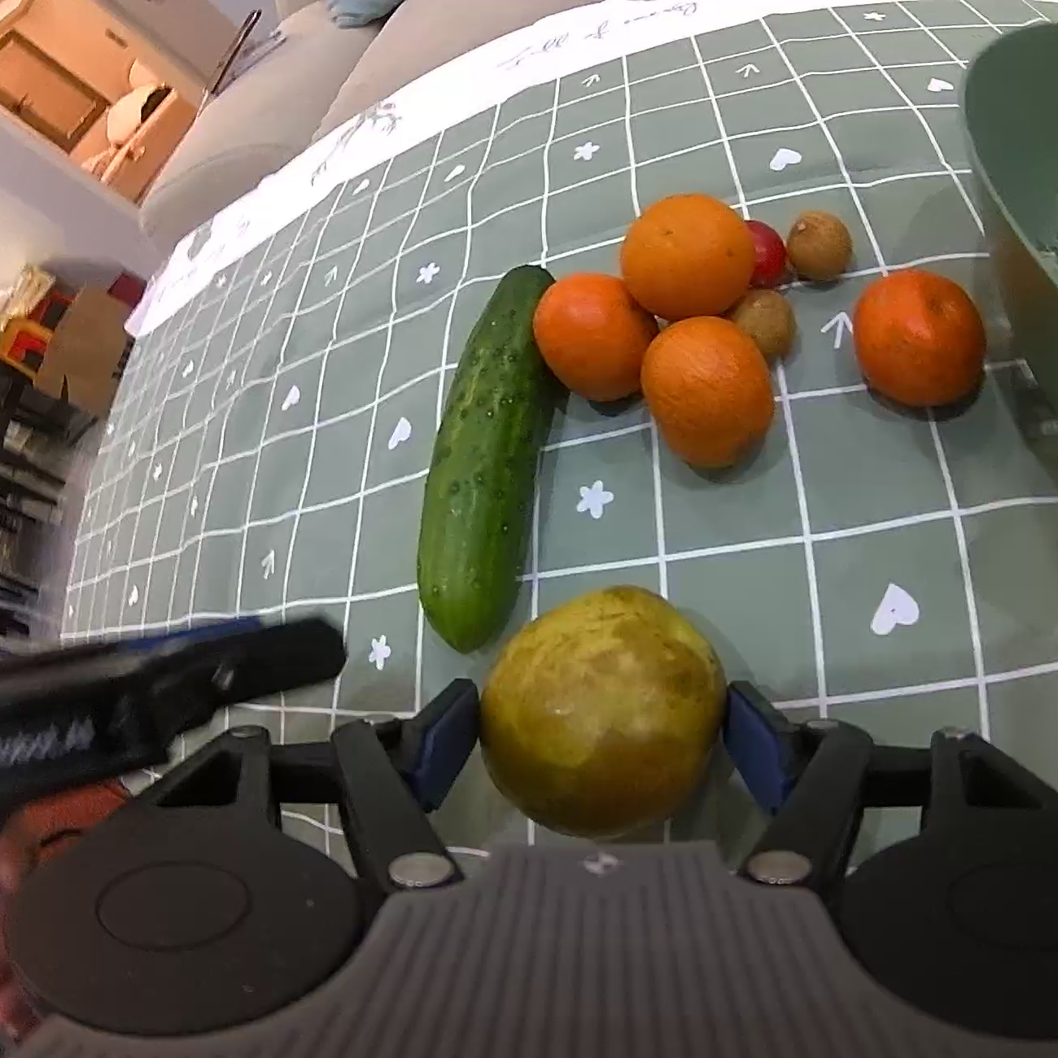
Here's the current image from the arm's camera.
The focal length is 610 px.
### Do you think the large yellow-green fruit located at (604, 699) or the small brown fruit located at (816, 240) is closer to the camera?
the large yellow-green fruit

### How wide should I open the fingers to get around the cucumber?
0.04 m

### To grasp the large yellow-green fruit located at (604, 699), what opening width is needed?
0.05 m

